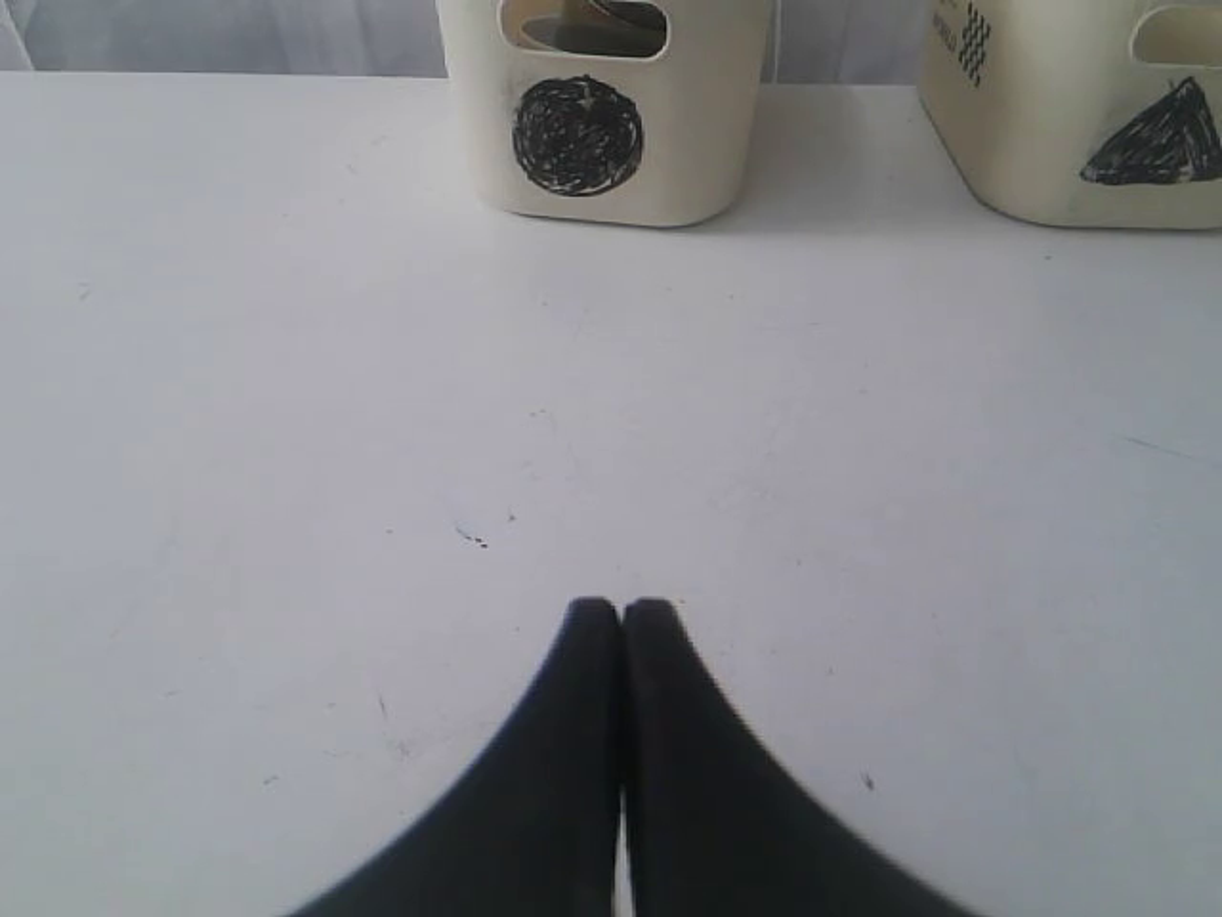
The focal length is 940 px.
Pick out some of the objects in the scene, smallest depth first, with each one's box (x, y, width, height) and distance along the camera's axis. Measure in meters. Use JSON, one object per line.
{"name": "cream plastic bin", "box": [920, 0, 302, 229], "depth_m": 0.444}
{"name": "cream plastic bin", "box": [437, 0, 334, 225], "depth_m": 0.458}

